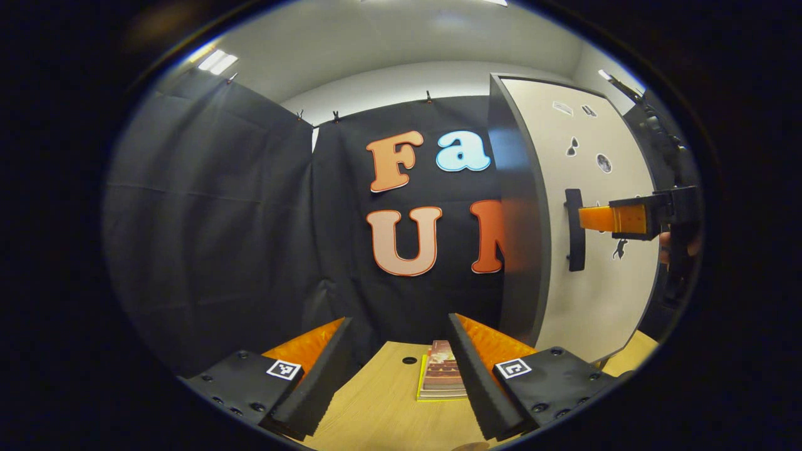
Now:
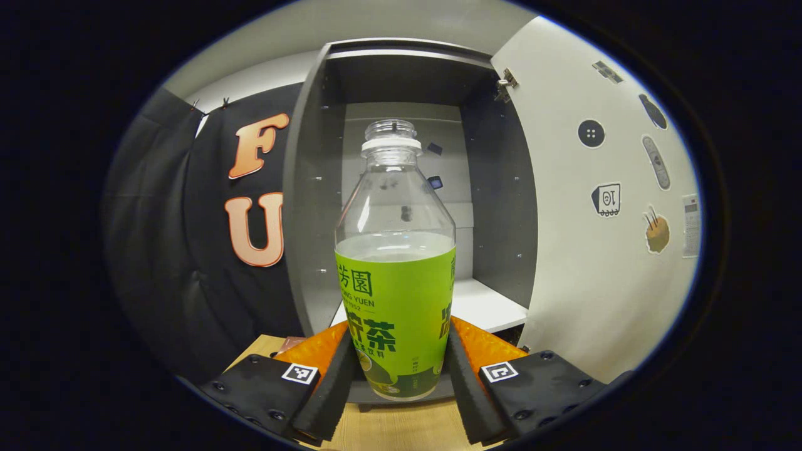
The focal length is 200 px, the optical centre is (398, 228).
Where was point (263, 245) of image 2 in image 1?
[412, 256]
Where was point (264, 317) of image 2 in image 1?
[395, 325]
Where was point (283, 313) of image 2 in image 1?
[419, 319]
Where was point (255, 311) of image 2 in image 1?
[381, 319]
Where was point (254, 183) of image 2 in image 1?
[399, 197]
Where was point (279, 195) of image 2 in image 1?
[435, 210]
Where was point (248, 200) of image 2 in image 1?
[397, 213]
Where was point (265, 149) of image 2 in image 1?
[408, 165]
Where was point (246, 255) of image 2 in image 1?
[389, 265]
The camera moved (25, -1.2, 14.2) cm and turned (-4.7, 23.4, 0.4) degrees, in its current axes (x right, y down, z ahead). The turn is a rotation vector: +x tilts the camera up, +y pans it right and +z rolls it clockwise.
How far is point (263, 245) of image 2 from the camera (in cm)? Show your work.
In image 1: (412, 256)
Lens distortion: too large to triangulate
Depth by eye ≈ 64.3 cm
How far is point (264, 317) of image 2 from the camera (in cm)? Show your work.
In image 1: (395, 325)
Lens distortion: too large to triangulate
Depth by eye ≈ 67.0 cm
